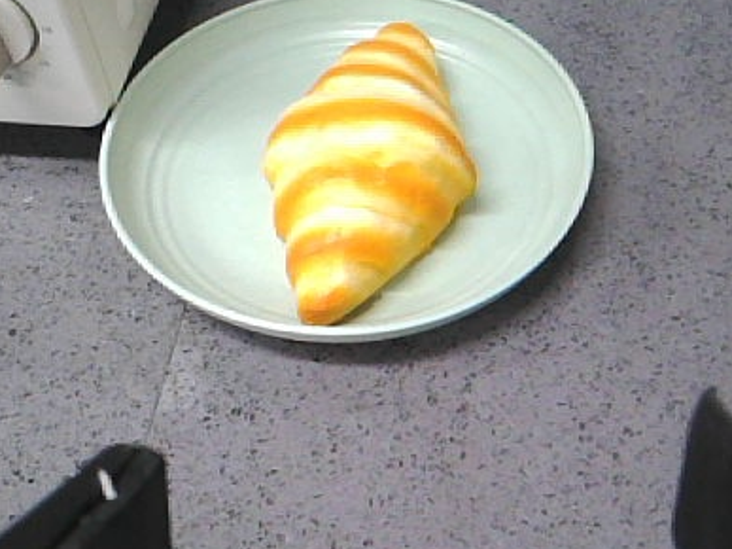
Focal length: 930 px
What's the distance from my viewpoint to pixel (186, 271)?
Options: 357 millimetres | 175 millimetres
357 millimetres
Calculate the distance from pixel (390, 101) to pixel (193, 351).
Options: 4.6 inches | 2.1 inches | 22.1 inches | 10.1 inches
4.6 inches
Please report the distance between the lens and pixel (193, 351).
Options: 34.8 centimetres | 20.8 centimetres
34.8 centimetres
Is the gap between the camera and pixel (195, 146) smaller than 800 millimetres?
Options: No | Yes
Yes
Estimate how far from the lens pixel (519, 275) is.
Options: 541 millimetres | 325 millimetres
325 millimetres
